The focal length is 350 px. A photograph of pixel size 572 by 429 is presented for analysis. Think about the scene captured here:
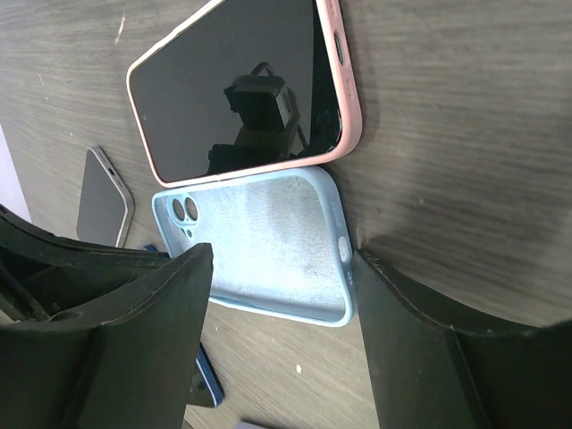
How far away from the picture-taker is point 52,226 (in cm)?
50.3

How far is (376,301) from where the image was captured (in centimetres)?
11.1

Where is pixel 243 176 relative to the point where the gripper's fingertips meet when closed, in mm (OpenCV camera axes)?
(-19, -36, 22)

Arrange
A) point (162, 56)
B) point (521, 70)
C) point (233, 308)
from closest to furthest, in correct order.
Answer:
point (521, 70), point (162, 56), point (233, 308)

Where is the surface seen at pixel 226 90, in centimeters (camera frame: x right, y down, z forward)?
(-2.8, -5.6, 15.9)

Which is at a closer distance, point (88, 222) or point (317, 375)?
point (317, 375)

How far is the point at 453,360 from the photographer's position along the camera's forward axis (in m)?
0.060

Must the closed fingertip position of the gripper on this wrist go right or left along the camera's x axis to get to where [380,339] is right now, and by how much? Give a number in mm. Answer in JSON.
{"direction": "right", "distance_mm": 31}

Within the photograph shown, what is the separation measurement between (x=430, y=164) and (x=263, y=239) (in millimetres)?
94

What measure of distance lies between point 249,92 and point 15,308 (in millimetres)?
154

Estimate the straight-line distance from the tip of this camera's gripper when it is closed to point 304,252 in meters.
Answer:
0.020

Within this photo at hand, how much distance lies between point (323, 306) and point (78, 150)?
0.983 ft

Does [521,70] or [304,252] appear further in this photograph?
[304,252]

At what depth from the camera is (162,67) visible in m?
0.188

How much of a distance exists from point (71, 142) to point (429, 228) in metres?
0.351

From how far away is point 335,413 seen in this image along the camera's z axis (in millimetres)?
197

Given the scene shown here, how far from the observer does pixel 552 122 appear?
9.4cm

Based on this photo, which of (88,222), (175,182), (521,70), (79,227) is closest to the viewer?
(521,70)

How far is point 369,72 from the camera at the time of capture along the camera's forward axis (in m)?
0.124

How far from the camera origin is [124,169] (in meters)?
0.282

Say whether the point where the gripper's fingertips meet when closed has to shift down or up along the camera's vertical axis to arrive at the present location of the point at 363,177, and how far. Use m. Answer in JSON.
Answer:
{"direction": "up", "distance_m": 0.033}

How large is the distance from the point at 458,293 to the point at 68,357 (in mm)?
121

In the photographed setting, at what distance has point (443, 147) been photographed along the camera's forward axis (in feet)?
0.377

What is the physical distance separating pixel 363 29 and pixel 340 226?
7.4cm

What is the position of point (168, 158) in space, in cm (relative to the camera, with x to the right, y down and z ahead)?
(-7.1, -3.3, 20.9)

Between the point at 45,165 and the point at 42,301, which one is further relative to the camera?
the point at 45,165

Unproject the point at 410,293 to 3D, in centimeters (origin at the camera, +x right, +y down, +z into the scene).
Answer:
(3.3, 2.1, 9.3)
